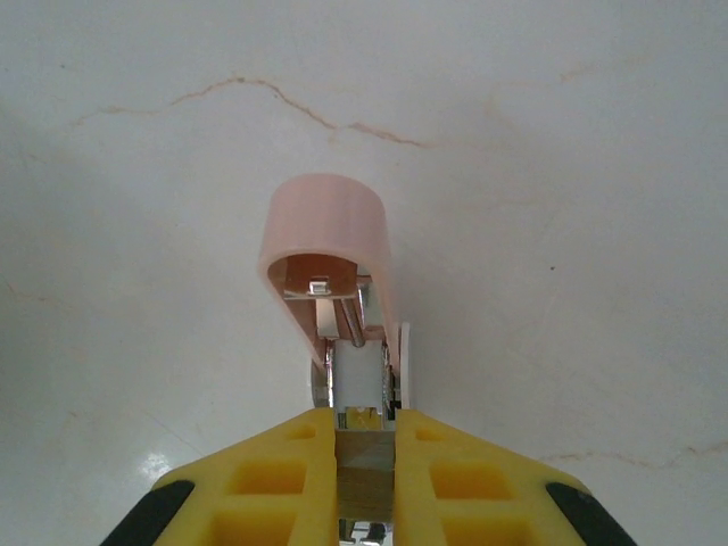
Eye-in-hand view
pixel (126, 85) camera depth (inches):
6.3
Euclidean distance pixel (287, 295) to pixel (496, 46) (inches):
4.5
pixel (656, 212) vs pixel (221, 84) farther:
pixel (221, 84)
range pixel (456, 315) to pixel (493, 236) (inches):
1.1
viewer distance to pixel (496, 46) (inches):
5.6
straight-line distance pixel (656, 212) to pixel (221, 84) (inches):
5.8
